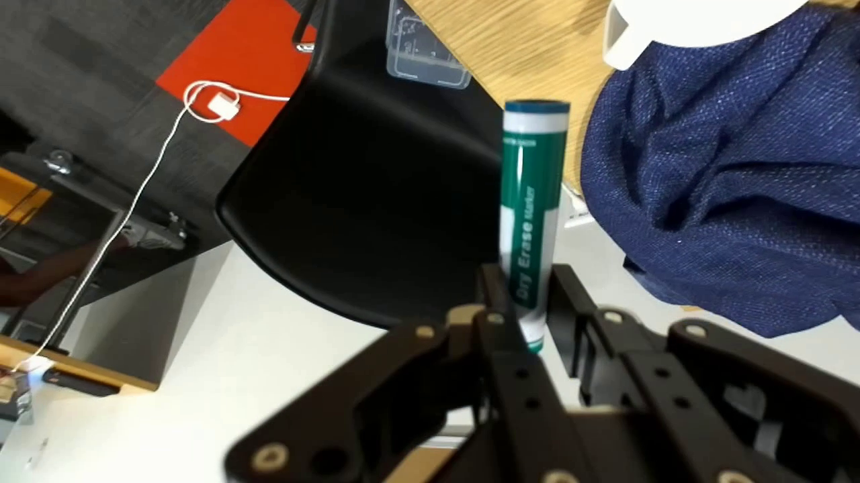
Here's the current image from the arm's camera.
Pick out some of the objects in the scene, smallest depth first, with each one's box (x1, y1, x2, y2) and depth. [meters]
- blue cloth: [581, 6, 860, 337]; 0.353 m
- clear plastic container: [386, 0, 471, 89]; 0.620 m
- black chair: [216, 0, 502, 327]; 0.724 m

